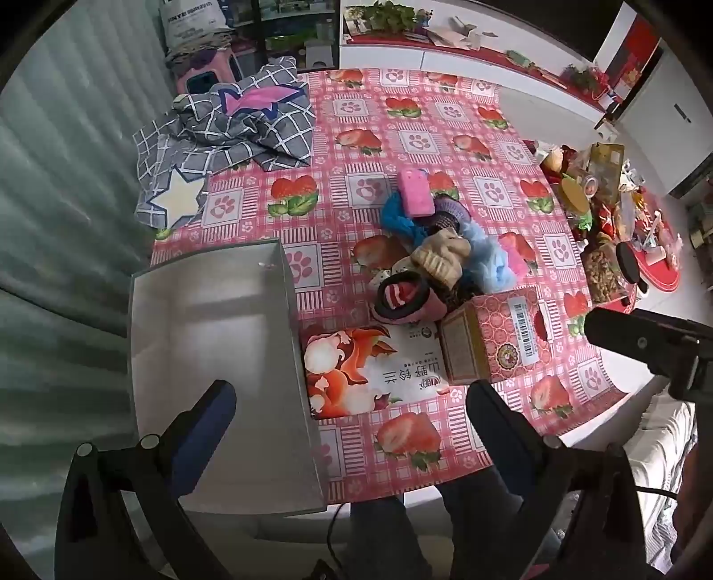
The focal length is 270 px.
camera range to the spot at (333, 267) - 385 mm
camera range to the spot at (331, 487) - 291 mm
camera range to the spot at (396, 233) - 405 mm
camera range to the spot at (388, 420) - 332 mm
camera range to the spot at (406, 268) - 333 mm
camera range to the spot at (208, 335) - 255 mm
